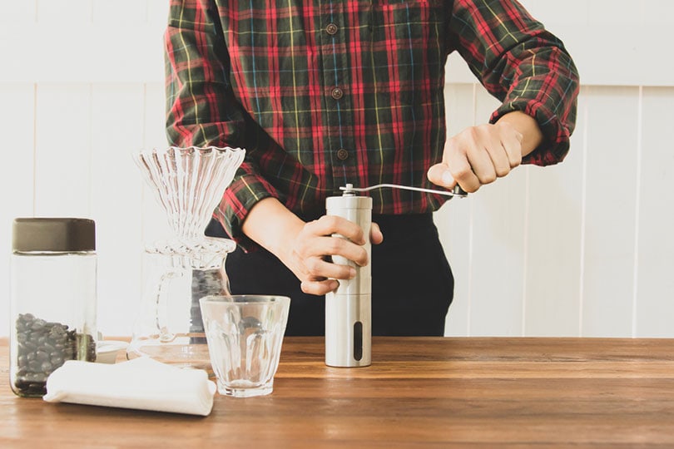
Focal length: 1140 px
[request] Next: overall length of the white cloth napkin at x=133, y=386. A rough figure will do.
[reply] 148 mm
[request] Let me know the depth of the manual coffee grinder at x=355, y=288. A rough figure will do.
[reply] 1229 mm
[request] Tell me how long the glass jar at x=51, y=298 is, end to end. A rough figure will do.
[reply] 169 mm
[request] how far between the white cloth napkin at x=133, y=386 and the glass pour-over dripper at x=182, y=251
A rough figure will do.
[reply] 206 mm
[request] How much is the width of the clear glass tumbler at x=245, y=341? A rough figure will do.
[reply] 96 mm
